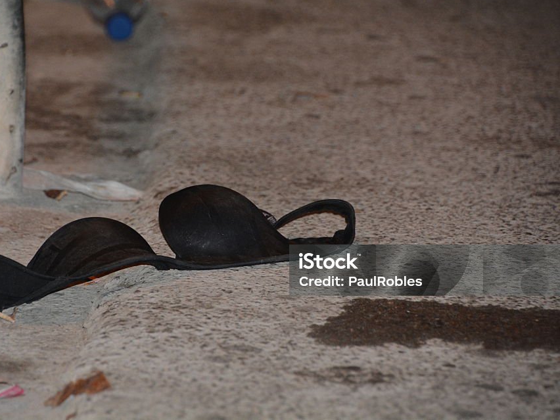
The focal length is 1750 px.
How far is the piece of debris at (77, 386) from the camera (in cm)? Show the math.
Edge pixels: (44, 403), (109, 381)
Actual size ≈ 15.7 cm
Size in pixels = √((109 − 44)² + (403 − 381)²) = 69 px
Depth = focal length × actual size ÷ size in pixels = 1750 × 15.7 ÷ 69 = 398.2 cm
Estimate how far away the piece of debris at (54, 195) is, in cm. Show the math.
Edge pixels: (43, 191), (66, 194)
Actual size ≈ 9.0 cm
Size in pixels = √((66 − 43)² + (194 − 191)²) = 23 px
Depth = focal length × actual size ÷ size in pixels = 1750 × 9.0 ÷ 23 = 684.8 cm
